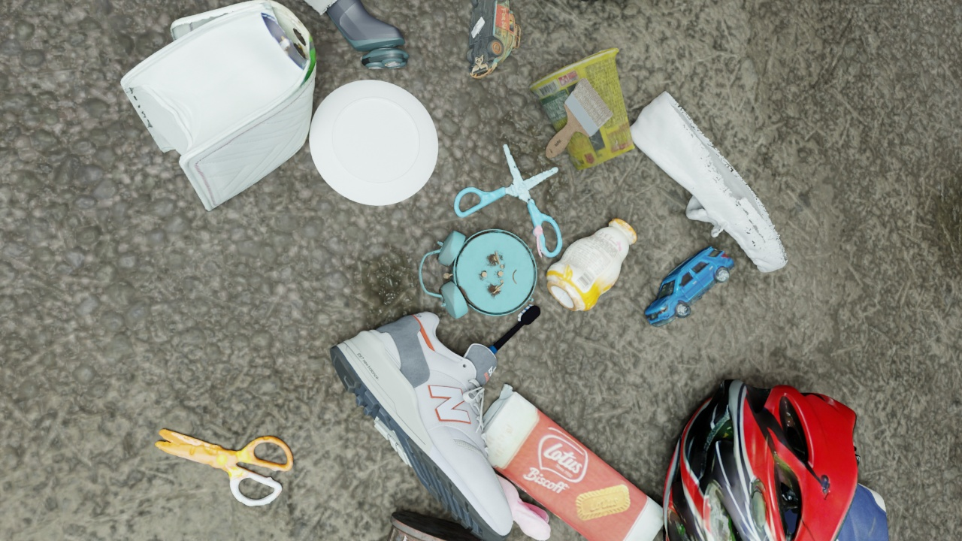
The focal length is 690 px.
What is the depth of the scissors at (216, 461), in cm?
64.8
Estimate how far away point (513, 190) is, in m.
0.75
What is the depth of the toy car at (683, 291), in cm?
78.3
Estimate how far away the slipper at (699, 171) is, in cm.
79.2
